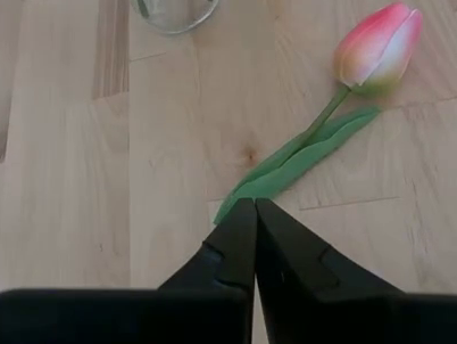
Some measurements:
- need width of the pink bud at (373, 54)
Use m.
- 0.029 meters or so.
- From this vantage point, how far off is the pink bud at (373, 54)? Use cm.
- Estimated at 16.2 centimeters.
